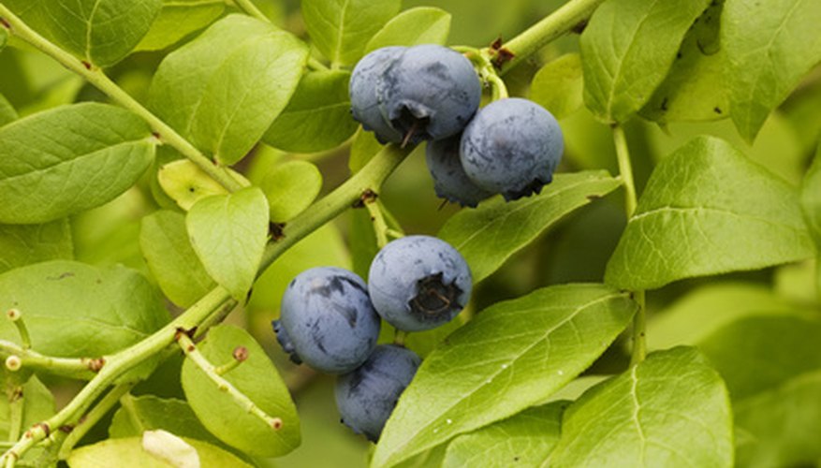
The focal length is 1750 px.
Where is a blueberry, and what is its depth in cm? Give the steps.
Position in the image: (328, 320)
Opposite edges: (307, 270), (347, 371)
Size in pixels = √((347 - 307)² + (371 - 270)²) = 109 px
True size ≈ 1.2 cm
Depth = focal length · true size / size in pixels = 1750 · 1.2 / 109 = 19.3 cm
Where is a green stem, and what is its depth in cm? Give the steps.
Position in the image: (629, 211)
Opposite edges: (618, 124), (640, 360)
Size in pixels = √((640 - 618)² + (360 - 124)²) = 237 px
True size ≈ 2.9 cm
Depth = focal length · true size / size in pixels = 1750 · 2.9 / 237 = 21.4 cm
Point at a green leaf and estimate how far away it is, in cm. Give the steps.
Position in the image: (708, 219)
Opposite edges: (616, 247), (796, 195)
Size in pixels = √((796 - 616)² + (247 - 195)²) = 187 px
True size ≈ 2.0 cm
Depth = focal length · true size / size in pixels = 1750 · 2.0 / 187 = 18.7 cm
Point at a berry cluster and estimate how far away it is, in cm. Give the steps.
Position in the image: (455, 124)
Opposite edges: (358, 65), (550, 178)
Size in pixels = √((550 - 358)² + (178 - 65)²) = 223 px
True size ≈ 2.5 cm
Depth = focal length · true size / size in pixels = 1750 · 2.5 / 223 = 19.6 cm
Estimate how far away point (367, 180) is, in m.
0.204
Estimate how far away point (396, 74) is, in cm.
19.4
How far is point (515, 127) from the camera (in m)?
0.191
